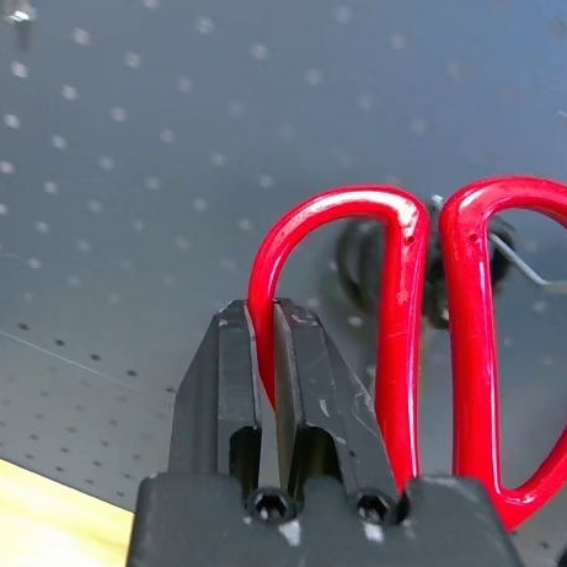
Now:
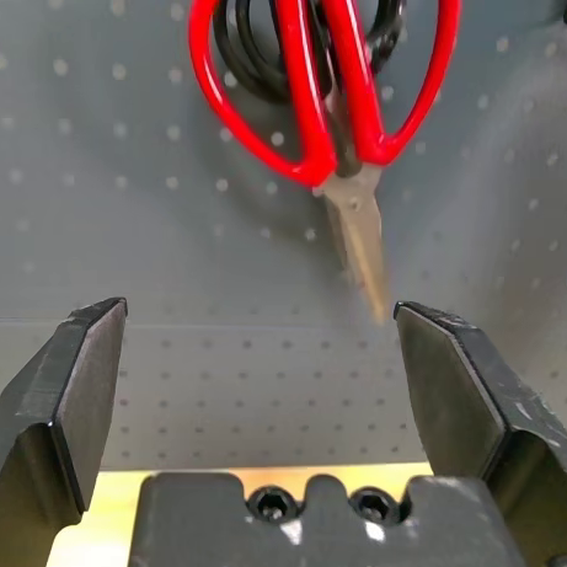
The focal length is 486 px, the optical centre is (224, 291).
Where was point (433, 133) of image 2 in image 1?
hidden
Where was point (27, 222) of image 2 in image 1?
[120, 298]
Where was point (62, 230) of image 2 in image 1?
[144, 315]
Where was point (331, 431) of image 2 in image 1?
hidden
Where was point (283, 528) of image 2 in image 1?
on the gripper
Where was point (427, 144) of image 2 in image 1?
hidden
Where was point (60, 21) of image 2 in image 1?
[214, 174]
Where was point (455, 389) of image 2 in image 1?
on the gripper
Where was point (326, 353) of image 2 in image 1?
hidden
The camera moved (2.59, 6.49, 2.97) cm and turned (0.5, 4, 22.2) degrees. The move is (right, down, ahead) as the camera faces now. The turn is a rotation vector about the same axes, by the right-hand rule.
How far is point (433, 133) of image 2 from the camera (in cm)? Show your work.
In image 1: hidden, so can't triangulate
Depth ~ 23.4 cm
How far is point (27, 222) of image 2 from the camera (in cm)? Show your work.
In image 1: (120, 298)
Lens distortion: small
With the camera's turn undone = (120, 298) rotated by (-0.5, -4, -22.2) degrees = (96, 348)
Parallax in y = 348 - 222 = 126 px
Pixels from centre = 348 - 291 = 57 px
Depth = (focal length * move down - pixels from centre * move ahead) / parallax = (486 * 6.49 - 57 * 2.97) / 126 = (3154.14 - 169.29) / 126 = 2984.85 / 126 = 23.7 cm
